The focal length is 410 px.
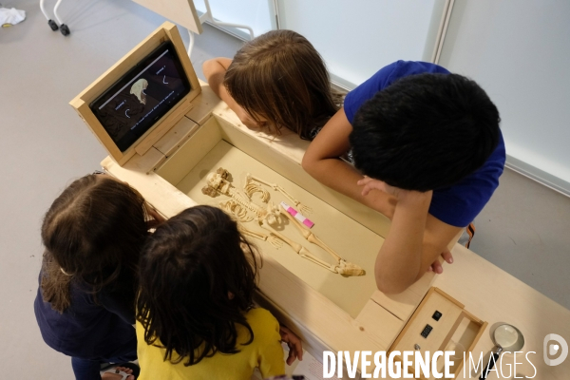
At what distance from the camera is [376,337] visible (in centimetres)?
88

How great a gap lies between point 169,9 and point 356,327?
5.11 feet

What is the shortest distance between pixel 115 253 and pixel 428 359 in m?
0.75

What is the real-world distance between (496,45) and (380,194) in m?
0.93

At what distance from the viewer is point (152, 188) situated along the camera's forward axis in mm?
1135

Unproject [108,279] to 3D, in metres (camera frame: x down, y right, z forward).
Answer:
(0.21, -0.40, 0.93)

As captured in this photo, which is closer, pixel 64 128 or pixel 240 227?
pixel 240 227

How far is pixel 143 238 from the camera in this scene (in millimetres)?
950

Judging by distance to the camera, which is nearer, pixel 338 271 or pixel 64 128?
pixel 338 271

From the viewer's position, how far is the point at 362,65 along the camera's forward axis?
2035 millimetres

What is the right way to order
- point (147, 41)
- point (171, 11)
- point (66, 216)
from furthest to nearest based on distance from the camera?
point (171, 11) → point (147, 41) → point (66, 216)

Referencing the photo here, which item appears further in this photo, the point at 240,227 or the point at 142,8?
the point at 142,8

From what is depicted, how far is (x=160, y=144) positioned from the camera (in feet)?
3.99

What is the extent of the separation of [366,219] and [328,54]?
1.27 metres

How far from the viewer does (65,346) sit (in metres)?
1.15

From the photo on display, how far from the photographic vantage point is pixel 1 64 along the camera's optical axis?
235 cm

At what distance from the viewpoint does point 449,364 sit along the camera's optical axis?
95 cm

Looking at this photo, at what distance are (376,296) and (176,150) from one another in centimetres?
71

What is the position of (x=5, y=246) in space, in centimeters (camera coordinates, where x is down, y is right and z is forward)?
(25, -123, 179)

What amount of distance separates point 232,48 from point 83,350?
1.72 metres

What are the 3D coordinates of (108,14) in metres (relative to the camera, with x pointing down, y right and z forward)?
(-1.08, -1.09, 2.50)

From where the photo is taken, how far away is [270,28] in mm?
2260

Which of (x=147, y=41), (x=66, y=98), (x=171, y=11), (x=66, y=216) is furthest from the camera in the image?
(x=66, y=98)
